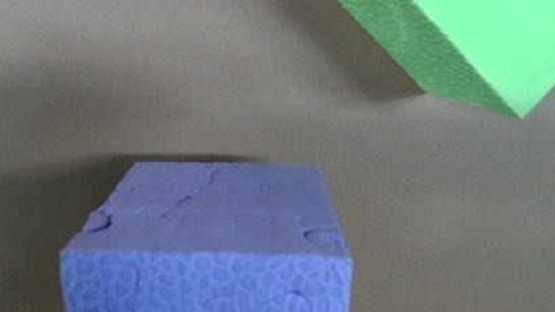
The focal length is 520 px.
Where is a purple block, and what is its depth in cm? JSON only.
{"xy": [207, 274], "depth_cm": 10.3}
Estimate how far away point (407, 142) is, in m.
0.204
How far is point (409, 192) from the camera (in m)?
0.208
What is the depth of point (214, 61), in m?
0.191
